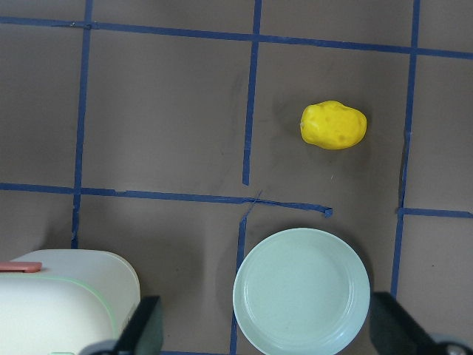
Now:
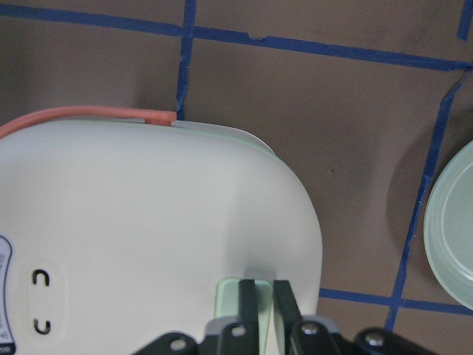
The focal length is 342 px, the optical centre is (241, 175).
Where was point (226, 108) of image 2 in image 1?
[104, 235]
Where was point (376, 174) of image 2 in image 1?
[206, 270]
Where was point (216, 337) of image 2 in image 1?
on the gripper
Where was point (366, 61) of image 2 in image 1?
[189, 201]
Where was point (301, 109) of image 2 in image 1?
[153, 233]
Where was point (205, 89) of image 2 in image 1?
[90, 224]
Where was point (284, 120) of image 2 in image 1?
[142, 240]
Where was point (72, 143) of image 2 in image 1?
out of view
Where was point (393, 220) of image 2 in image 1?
[221, 299]
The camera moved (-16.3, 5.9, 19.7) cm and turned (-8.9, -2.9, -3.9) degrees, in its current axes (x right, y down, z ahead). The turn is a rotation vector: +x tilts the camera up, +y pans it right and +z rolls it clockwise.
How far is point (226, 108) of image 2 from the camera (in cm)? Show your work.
In image 1: (104, 235)
Lens distortion: small
Corrected for the turn = (104, 235) rotated by (8.9, 2.9, 3.9) degrees = (123, 172)
Shift in x = 123 - 226 = -103 px
Pixels from centre = 123 - 241 = -118 px
Depth = (focal length * move right - pixels from centre * move ahead) / shift = (342 * (-16.3) - (-118) * 19.7) / (-103) = (-5574.6 - (-2324.6)) / (-103) = -3250 / (-103) = 31.6 cm
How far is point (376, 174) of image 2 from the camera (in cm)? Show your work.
In image 1: (206, 270)
Lens distortion: small
Corrected for the turn = (206, 270) rotated by (8.9, 2.9, 3.9) degrees = (220, 213)
Shift in x = 220 - 376 = -156 px
Pixels from centre = 220 - 241 = -21 px
Depth = (focal length * move right - pixels from centre * move ahead) / shift = (342 * (-16.3) - (-21) * 19.7) / (-156) = (-5574.6 - (-413.7)) / (-156) = -5160.9 / (-156) = 33.1 cm
